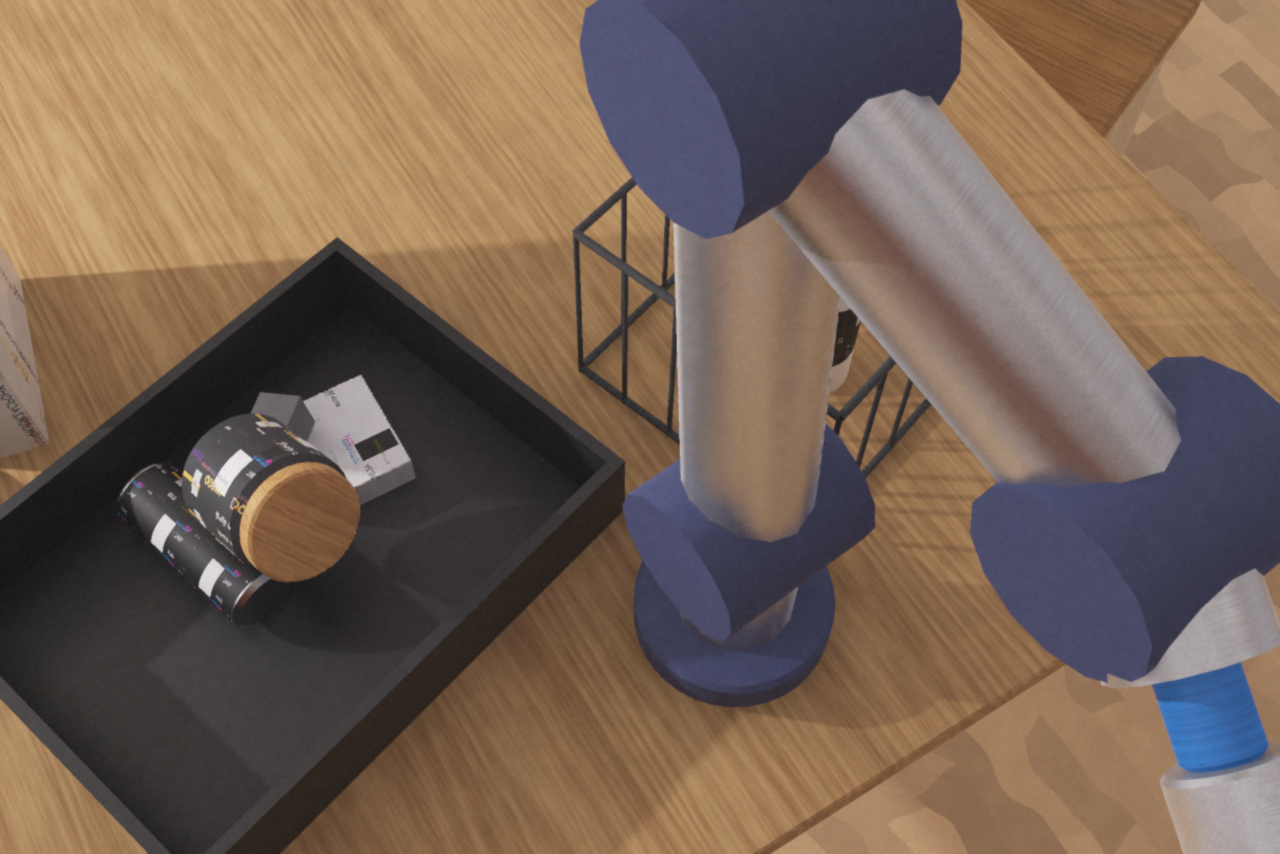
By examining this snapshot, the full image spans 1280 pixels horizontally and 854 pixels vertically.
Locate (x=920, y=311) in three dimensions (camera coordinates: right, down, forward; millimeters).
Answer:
(118, -48, 611)

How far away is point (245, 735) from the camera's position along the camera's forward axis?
3.295ft

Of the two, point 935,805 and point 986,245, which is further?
point 935,805

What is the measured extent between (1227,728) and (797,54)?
35.8 cm

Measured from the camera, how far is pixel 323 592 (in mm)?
1059

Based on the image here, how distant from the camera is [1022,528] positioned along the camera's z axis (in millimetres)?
663

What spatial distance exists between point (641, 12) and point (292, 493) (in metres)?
0.49

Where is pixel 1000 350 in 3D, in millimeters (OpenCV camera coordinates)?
(152, -32, 614)

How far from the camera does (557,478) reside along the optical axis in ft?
3.64

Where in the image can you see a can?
(195, 547)

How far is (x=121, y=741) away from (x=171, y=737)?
3.4 cm

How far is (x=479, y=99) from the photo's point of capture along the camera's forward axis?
4.293 ft

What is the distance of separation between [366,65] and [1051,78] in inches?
40.35

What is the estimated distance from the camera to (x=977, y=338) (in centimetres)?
61.3

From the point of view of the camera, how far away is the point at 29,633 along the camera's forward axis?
3.413 feet

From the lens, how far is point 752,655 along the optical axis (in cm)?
100.5

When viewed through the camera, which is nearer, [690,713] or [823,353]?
[823,353]

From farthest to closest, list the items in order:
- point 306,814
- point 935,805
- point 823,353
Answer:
point 935,805
point 306,814
point 823,353
